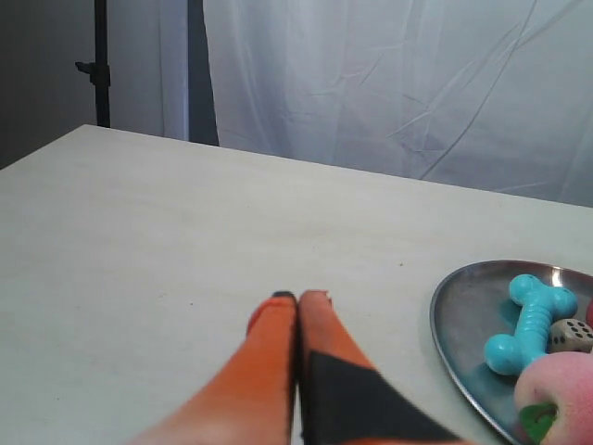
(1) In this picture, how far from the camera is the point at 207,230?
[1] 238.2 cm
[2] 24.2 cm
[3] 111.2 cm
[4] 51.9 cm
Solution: 4
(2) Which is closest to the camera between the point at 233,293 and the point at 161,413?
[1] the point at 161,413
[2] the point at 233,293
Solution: 1
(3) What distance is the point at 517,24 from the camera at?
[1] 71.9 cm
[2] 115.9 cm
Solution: 1
